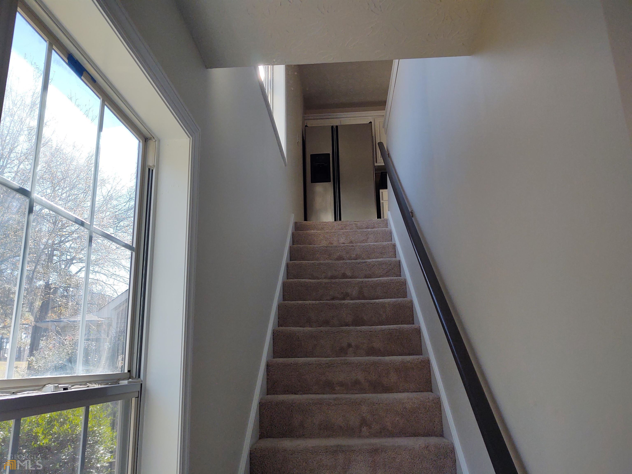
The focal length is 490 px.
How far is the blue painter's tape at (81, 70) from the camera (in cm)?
118.8
